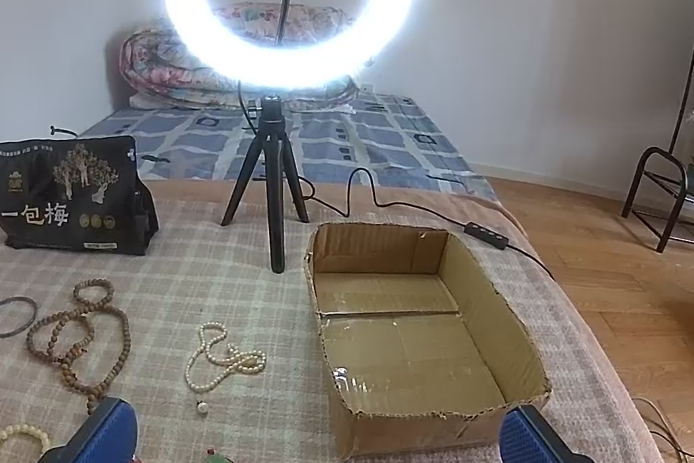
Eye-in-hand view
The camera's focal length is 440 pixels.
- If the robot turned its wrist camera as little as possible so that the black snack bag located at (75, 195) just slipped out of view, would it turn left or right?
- right
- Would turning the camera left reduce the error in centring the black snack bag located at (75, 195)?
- yes
